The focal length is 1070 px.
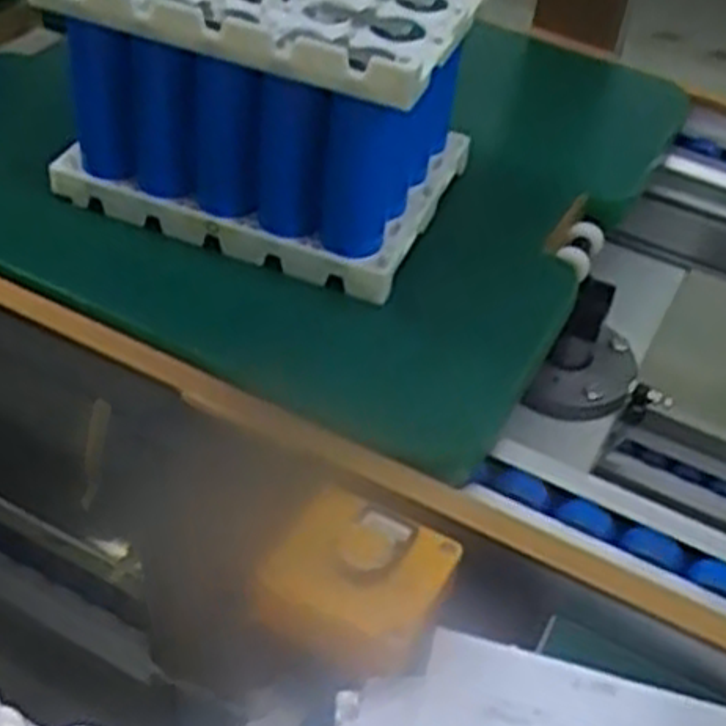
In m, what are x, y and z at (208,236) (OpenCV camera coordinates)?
(-0.098, -0.080, 0.668)

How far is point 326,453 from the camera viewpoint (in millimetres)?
605

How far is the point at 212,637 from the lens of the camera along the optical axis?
713mm

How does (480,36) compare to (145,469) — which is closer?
(145,469)

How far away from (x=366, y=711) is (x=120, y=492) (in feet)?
0.91

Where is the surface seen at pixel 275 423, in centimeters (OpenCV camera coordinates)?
(-4.9, 3.4, 60.3)

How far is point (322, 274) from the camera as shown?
64.9cm

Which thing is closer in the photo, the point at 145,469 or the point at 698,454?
the point at 145,469

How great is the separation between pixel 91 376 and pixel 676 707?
0.37 metres

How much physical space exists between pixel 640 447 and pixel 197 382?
58.1cm

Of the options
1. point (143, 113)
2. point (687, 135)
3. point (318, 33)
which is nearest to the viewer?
point (318, 33)

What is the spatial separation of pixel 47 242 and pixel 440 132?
0.918 ft

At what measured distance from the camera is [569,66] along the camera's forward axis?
0.93 meters

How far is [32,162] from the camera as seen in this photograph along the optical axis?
80.0 centimetres

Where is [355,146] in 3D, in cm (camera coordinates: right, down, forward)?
(-0.4, -11.7, 57.2)

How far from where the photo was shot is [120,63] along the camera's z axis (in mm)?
605

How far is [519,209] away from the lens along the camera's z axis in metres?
0.89

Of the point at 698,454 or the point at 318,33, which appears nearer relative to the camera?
the point at 318,33

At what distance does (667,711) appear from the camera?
20.36 inches

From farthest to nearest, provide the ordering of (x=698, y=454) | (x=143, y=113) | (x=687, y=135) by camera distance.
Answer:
(x=698, y=454)
(x=687, y=135)
(x=143, y=113)

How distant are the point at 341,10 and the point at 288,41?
61 mm

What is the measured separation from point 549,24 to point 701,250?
229 mm

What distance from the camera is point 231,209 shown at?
2.160 ft
